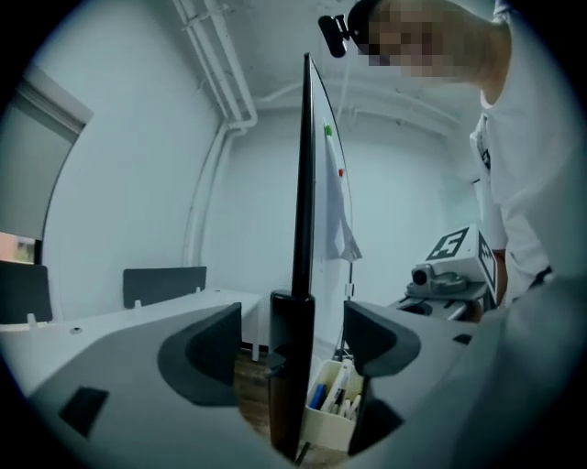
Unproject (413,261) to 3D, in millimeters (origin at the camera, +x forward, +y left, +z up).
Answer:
(1247, -1331, -293)

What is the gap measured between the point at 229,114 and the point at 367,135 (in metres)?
1.814

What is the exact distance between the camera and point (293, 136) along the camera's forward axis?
1614 millimetres

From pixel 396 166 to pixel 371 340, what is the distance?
83.18 inches

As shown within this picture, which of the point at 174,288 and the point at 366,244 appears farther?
the point at 366,244

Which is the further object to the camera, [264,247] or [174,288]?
[264,247]

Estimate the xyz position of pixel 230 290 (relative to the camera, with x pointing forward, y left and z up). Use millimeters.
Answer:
(1329, 660, -587)

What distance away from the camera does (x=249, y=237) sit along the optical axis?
1415 millimetres

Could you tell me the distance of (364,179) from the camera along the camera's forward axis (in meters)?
1.463

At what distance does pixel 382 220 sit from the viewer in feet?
4.477

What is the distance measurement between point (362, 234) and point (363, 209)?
0.279 meters

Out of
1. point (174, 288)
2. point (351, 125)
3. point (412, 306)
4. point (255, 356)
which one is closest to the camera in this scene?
point (412, 306)

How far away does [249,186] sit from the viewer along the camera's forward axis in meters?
1.514

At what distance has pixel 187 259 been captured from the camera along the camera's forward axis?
104.3 centimetres

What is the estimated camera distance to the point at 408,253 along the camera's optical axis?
126.9 cm

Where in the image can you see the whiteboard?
(301, 183)

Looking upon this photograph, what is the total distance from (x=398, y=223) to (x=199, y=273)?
2114 millimetres

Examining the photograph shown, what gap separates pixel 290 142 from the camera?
1.598 metres
